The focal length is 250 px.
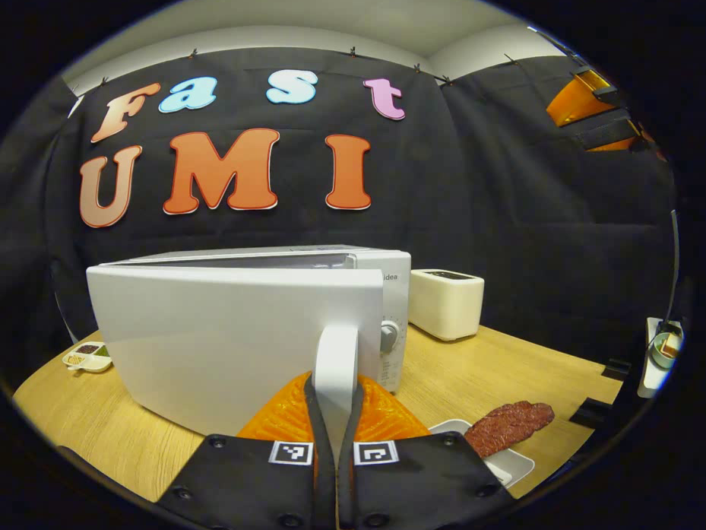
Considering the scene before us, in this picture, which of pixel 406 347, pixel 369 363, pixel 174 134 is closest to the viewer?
pixel 369 363

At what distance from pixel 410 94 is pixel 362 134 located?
1.472 feet

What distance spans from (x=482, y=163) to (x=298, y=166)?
2.614 feet

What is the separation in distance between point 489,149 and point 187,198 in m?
1.19

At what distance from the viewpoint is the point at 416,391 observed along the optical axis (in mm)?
291

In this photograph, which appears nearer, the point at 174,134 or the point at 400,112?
the point at 174,134

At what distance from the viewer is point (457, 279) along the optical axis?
1.635 ft

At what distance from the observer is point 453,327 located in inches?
18.84

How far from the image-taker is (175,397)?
0.15 metres

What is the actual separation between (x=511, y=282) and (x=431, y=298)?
51.7cm

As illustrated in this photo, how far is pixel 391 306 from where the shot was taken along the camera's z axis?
0.901ft

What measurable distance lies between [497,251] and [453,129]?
2.273 feet

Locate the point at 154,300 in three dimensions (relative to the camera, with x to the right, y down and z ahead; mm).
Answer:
(-144, 30, 133)

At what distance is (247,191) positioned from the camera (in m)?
0.65

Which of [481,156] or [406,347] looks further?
[481,156]

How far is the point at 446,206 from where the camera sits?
36.66 inches

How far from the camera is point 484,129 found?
83.9 cm

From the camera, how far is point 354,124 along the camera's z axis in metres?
0.77

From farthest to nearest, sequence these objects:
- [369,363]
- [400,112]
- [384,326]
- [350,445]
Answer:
[400,112], [384,326], [369,363], [350,445]

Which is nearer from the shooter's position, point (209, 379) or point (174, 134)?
point (209, 379)

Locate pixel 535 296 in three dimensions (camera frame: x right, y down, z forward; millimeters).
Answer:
(678, 124, 705)

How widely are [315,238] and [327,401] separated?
26.61 inches

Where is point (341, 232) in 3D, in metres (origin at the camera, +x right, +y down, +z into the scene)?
(-0.036, -0.120, 0.781)
